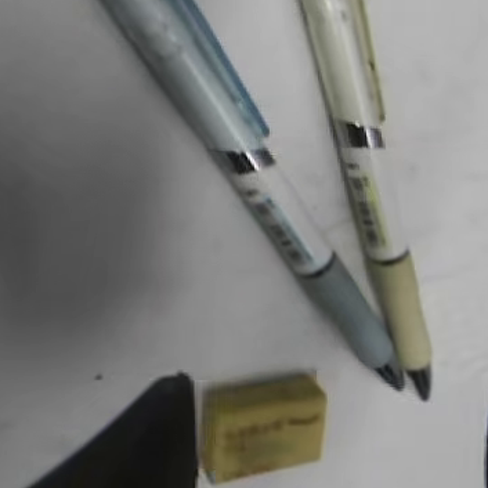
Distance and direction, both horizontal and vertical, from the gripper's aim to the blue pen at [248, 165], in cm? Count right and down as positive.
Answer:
(-2, -3)
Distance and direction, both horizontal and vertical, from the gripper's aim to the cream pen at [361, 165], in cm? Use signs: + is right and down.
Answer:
(1, -3)
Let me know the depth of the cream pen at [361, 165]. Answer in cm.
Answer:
17
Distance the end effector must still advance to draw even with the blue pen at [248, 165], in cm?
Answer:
5
